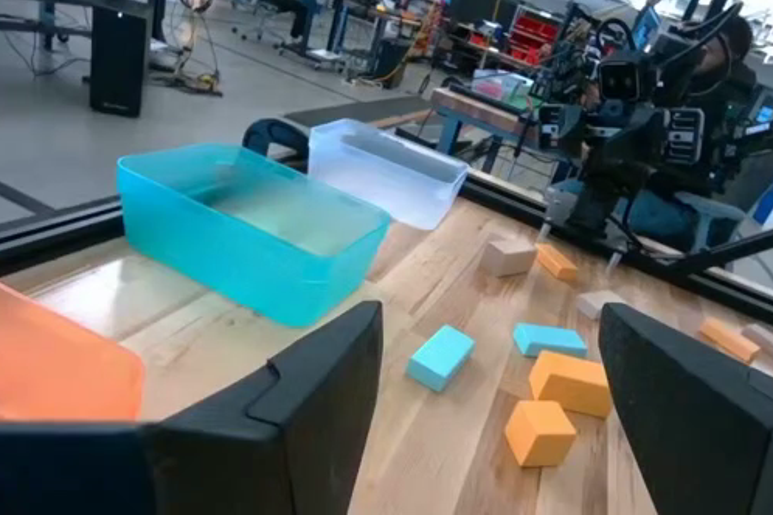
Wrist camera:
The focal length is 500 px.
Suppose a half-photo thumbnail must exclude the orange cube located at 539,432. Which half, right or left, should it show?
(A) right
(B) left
(B) left
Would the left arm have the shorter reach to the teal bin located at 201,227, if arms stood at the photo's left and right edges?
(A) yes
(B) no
(A) yes
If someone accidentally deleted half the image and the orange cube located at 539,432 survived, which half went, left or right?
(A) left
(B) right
(A) left
